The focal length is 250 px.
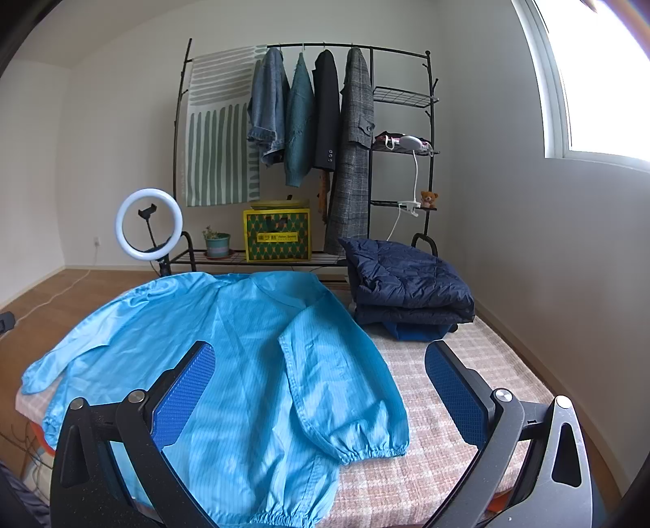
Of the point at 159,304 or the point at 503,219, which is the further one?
the point at 503,219

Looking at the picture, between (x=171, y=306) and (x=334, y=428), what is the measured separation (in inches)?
22.13

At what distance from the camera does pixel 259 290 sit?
69.5cm

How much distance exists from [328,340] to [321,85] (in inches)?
37.99

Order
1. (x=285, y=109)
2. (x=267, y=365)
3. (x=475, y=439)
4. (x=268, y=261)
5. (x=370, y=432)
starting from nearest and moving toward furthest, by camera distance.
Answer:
(x=475, y=439)
(x=370, y=432)
(x=267, y=365)
(x=285, y=109)
(x=268, y=261)

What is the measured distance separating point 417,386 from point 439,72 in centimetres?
217.2

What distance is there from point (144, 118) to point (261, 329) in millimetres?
1947

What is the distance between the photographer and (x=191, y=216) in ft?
4.857

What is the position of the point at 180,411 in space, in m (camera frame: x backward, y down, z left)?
(-0.070, 0.051, 0.051)

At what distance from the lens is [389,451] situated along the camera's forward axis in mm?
246

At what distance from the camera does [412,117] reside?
1.358 meters

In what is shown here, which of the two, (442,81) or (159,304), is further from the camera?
(442,81)

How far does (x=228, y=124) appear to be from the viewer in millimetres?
1053

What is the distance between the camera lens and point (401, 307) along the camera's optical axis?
0.478 m

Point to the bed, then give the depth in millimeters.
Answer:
(433,433), 270 millimeters

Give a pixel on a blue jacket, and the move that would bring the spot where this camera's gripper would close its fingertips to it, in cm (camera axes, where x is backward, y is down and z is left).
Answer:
[227,345], offset (-34.1, 11.6, 19.1)

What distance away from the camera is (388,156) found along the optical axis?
54.68 inches

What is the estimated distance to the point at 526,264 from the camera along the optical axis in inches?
35.19

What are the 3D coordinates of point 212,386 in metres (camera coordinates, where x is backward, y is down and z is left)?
(-0.361, 0.195, 0.182)
